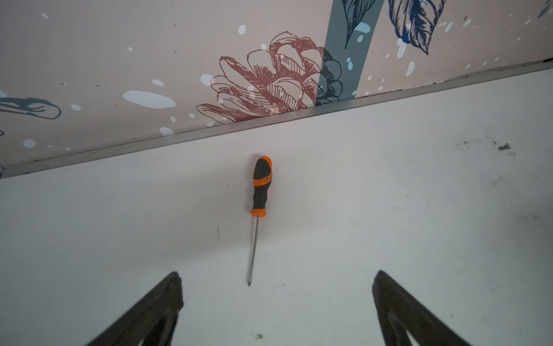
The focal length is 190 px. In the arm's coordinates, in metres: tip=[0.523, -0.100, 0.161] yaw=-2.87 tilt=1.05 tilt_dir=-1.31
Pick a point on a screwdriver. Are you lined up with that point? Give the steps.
Screwdriver: pixel (263, 165)
Going straight down, the gripper lands at: (270, 296)
Error right in the image ≈ -0.011 m
Error up in the image ≈ 0.144 m
Image right, in the arm's axes = (cos(yaw), sin(yaw)) = (cos(-2.87), sin(-2.87)) = (-0.963, -0.268)
Image up, in the arm's axes = (-sin(yaw), cos(yaw)) = (0.268, -0.963)
Move = error right × image right + error up × image up = -0.011 × (-0.963, -0.268) + 0.144 × (0.268, -0.963) = (0.049, -0.136) m
Target = tip + move = (0.523, -0.100) + (0.049, -0.136) = (0.572, -0.236) m
Distance to move = √(0.049² + (-0.136)²) = 0.145 m
Lined up (within 0.02 m)? 0.145 ≥ 0.02, so no
